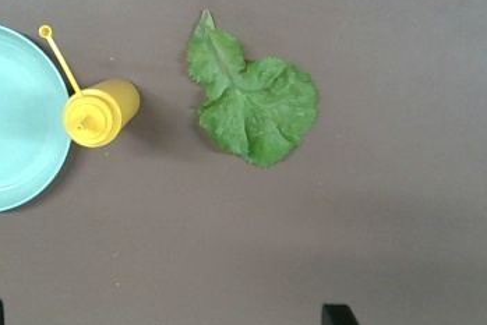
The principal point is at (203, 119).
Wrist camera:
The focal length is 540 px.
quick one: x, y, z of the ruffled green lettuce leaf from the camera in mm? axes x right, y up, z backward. (53, 23, -559)
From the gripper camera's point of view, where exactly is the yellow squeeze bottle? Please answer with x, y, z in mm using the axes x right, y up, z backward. (-80, 4, -421)
